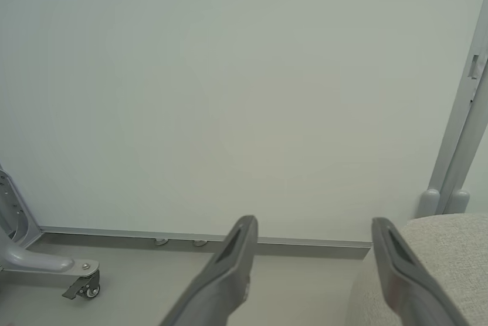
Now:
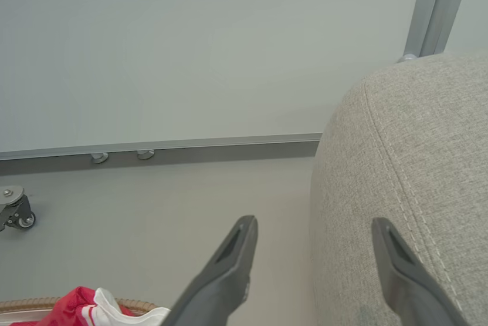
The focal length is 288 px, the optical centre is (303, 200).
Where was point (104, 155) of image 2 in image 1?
[165, 240]
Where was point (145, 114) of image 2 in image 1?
[211, 213]
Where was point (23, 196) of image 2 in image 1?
[97, 270]
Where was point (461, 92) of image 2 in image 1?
[472, 257]
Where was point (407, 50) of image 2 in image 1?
[430, 186]
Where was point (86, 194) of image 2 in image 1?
[146, 273]
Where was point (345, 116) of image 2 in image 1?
hidden
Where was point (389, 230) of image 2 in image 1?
on the gripper
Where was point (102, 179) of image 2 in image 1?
[160, 260]
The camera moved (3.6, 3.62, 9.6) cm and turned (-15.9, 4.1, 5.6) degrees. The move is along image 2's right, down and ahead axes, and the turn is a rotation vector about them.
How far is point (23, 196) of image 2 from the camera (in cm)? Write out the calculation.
Same point in image 1: (97, 270)
Lens distortion: too large to triangulate
Depth: about 52.2 cm
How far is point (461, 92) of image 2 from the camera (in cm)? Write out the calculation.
Same point in image 1: (472, 257)
Lens distortion: small
With the camera's turn undone = (472, 257) rotated by (15.9, -4.1, -5.6) degrees = (445, 161)
Shift in y = 161 - 92 = 69 px
Pixels from centre = 161 - 200 = -39 px
Depth = (focal length * move down - pixels from centre * move ahead) / shift = (288 * 3.62 - (-39) * 9.6) / 69 = (1042.56 - (-374.4)) / 69 = 1416.96 / 69 = 20.5 cm
